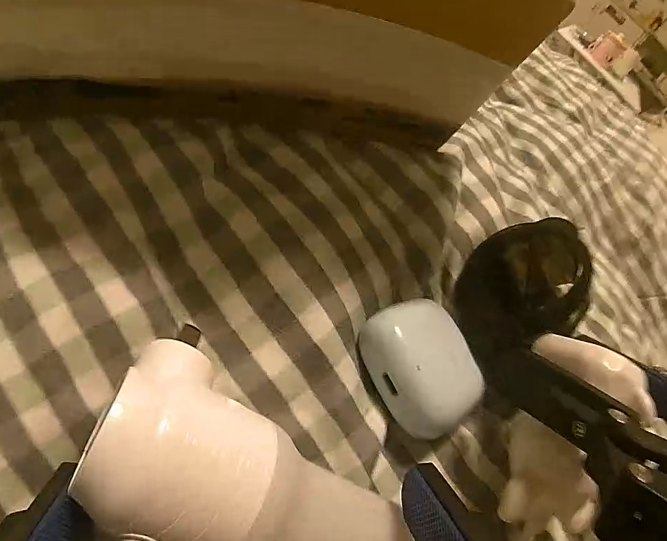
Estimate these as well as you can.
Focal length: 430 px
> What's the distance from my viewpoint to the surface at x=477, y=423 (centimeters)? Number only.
15.8
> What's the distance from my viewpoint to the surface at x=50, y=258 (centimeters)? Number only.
10.4
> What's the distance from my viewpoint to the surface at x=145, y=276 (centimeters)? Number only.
12.0
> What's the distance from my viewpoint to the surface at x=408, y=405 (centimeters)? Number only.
13.6
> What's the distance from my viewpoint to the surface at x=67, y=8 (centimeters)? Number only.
9.7
